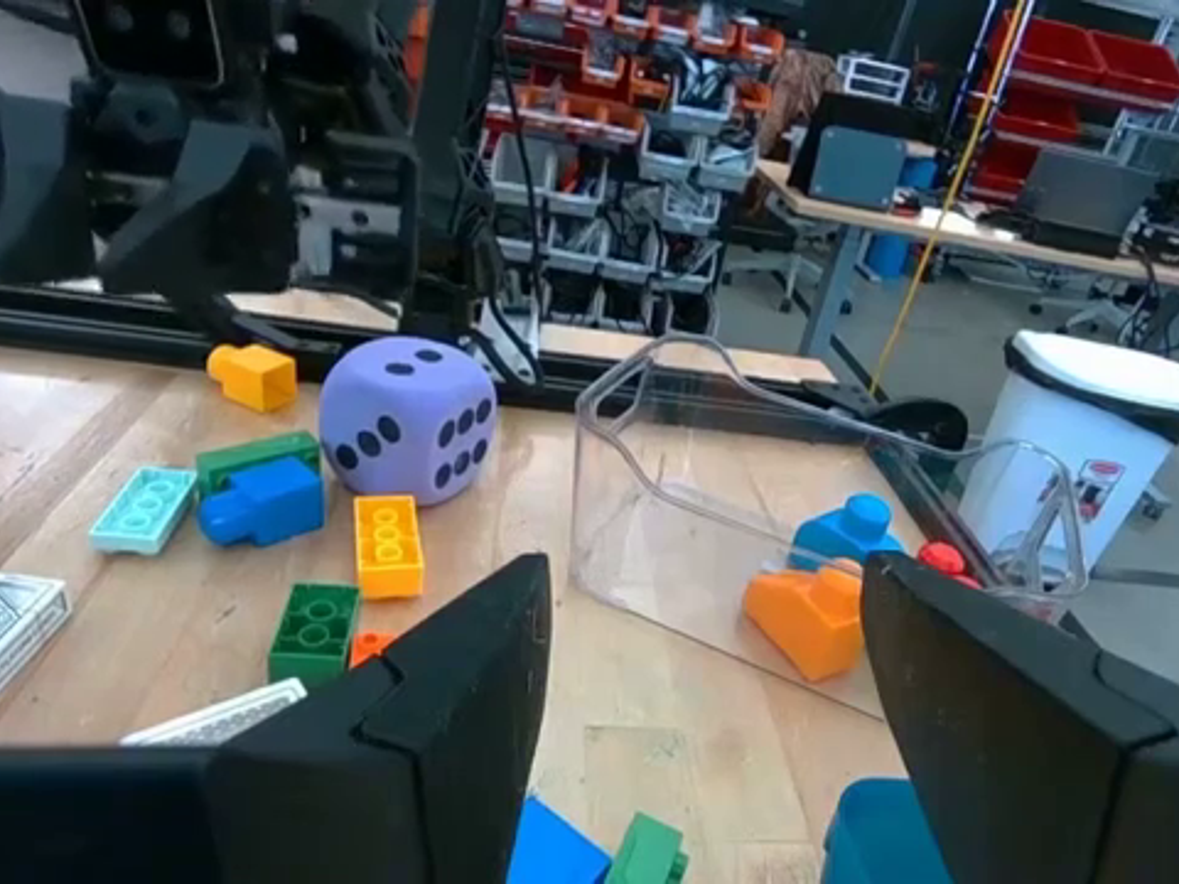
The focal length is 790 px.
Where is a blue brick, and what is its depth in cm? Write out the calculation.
Location: (266, 507)
Opposite edges: (248, 467), (274, 544)
Span in the image = √((274 - 248)² + (544 - 467)²) = 81 px
Physical span ≈ 4.4 cm
Distance from the camera = focal length × physical span / span in the image = 790 × 4.4 / 81 = 42.9 cm
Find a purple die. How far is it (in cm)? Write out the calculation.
Location: (408, 403)
Opposite edges: (319, 404), (491, 434)
Span in the image = √((491 - 319)² + (434 - 404)²) = 175 px
Physical span ≈ 10.2 cm
Distance from the camera = focal length × physical span / span in the image = 790 × 10.2 / 175 = 46.0 cm
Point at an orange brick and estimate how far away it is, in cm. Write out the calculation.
Location: (391, 563)
Opposite edges: (356, 548), (419, 545)
Span in the image = √((419 - 356)² + (548 - 545)²) = 63 px
Physical span ≈ 3.3 cm
Distance from the camera = focal length × physical span / span in the image = 790 × 3.3 / 63 = 41.4 cm
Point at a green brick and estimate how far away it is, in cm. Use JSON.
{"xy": [310, 651], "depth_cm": 34.4}
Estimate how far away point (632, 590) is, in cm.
42.5
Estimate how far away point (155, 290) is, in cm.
24.2
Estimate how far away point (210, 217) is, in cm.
25.8
